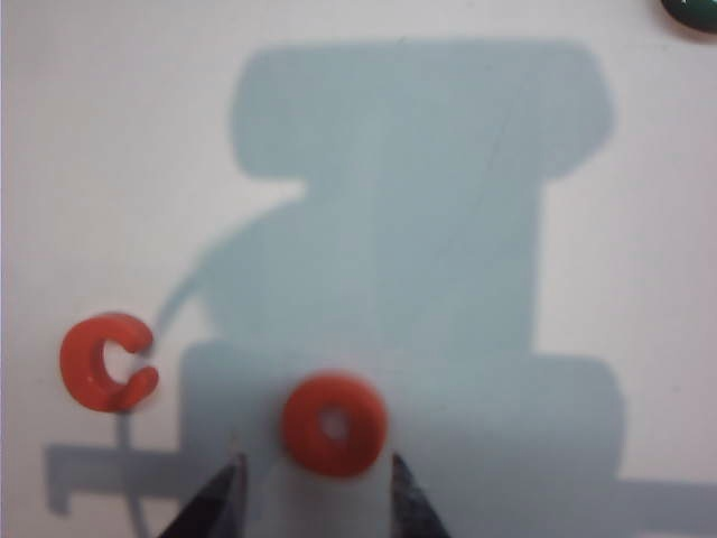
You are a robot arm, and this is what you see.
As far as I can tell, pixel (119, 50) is 11.9 cm from the camera.
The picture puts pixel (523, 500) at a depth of 12.2 cm.
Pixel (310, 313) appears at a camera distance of 12.1 cm.
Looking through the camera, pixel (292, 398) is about 12.1 cm away.
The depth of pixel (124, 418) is 12.9 cm.
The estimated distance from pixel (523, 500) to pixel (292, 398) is 6.0 cm.
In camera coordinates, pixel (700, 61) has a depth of 10.7 cm.
